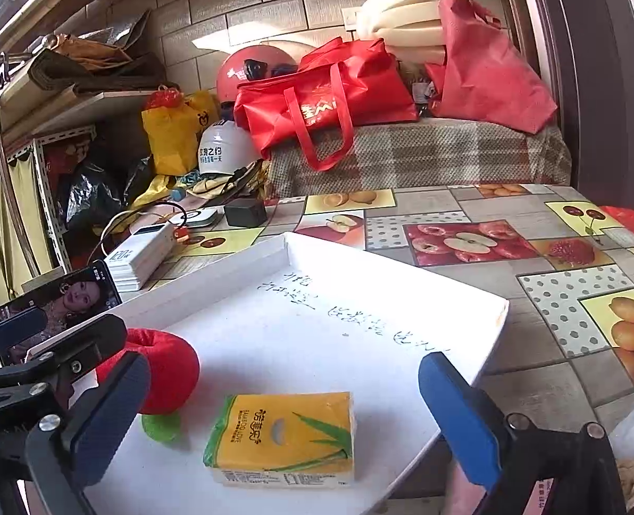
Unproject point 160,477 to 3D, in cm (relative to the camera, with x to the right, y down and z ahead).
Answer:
(-8.7, 12.9, 13.8)

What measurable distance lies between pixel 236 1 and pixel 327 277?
1.072m

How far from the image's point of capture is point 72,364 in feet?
0.305

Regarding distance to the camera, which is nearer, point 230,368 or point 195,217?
point 230,368

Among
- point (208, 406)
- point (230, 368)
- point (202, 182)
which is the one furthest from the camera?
point (202, 182)

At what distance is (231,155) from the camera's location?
829 millimetres

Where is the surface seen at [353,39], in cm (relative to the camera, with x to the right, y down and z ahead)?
(13.6, -69.3, 85.0)

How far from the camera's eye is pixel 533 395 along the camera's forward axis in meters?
0.166

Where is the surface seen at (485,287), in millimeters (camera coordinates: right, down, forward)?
(167, 29, 286)

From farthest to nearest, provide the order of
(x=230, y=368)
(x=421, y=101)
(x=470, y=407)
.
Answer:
1. (x=421, y=101)
2. (x=230, y=368)
3. (x=470, y=407)

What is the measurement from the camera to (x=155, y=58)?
0.911m

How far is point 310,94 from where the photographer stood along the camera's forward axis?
0.654 metres

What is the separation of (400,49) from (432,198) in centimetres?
43.9

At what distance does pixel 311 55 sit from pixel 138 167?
60.5cm

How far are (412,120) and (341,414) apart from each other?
691 millimetres

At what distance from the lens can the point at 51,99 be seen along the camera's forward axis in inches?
21.39

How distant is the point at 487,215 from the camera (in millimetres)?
445

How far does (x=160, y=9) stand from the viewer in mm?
847

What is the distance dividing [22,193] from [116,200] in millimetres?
414

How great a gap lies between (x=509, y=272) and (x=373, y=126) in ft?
1.587

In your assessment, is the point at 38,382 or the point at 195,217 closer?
the point at 38,382

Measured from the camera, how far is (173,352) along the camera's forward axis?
0.585 ft

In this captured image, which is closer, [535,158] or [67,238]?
[535,158]
